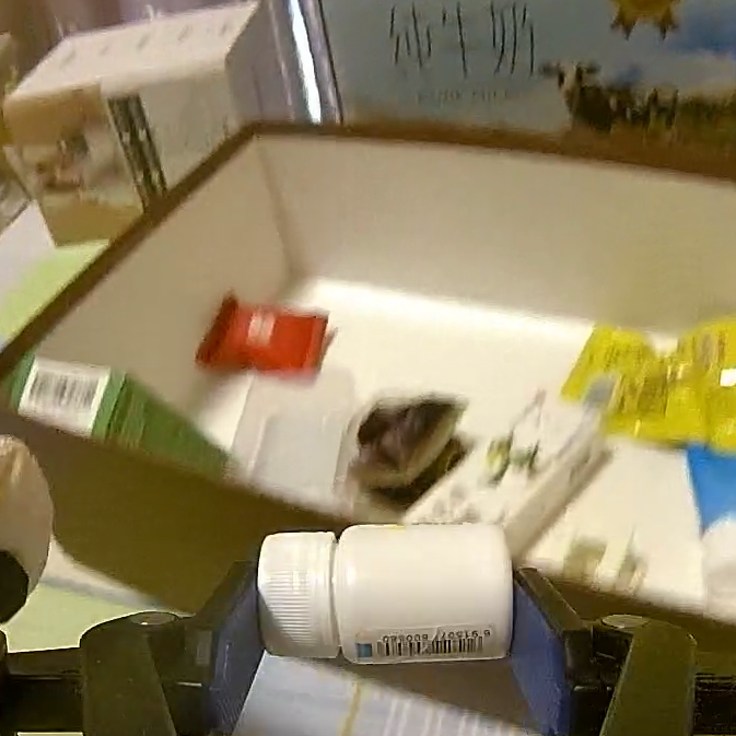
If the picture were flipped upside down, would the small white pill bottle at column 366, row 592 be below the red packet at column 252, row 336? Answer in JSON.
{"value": "no"}
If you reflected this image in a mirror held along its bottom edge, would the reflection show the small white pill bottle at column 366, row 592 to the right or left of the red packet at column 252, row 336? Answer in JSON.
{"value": "right"}
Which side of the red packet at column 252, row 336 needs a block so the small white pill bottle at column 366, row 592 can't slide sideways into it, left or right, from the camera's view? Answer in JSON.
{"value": "right"}
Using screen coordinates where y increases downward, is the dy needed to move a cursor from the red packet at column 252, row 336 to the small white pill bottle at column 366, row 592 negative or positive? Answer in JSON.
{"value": "positive"}
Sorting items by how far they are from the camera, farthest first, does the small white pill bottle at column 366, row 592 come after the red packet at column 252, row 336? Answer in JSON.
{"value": "yes"}
